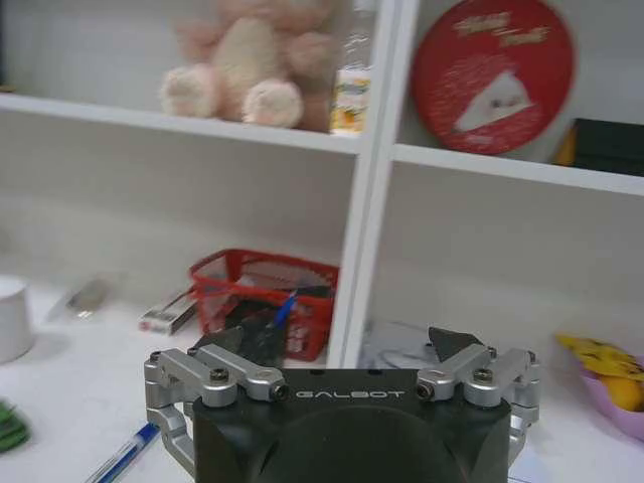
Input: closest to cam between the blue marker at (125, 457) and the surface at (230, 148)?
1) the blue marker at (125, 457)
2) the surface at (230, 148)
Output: 1
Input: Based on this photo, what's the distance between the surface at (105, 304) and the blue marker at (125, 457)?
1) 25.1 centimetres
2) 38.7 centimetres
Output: 2
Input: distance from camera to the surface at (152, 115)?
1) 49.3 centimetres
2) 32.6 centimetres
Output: 1
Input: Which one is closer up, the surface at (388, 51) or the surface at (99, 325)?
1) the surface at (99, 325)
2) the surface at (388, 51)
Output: 2
